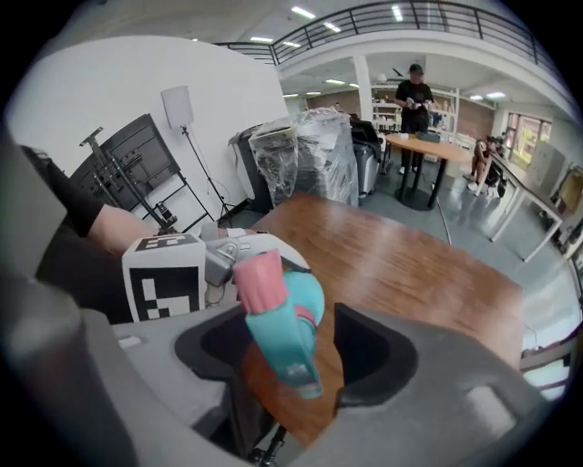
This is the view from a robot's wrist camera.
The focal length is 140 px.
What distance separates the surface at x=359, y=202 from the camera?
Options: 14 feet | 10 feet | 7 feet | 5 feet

5 feet

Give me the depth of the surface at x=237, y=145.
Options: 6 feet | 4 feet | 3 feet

4 feet

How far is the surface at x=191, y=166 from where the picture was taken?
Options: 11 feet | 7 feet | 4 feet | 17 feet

4 feet

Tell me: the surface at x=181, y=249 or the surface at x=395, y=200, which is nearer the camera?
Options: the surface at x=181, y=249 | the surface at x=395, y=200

the surface at x=181, y=249

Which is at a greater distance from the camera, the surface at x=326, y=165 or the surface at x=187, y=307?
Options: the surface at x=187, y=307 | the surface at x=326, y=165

the surface at x=326, y=165

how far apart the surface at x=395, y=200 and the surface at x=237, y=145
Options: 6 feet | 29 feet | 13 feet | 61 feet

6 feet

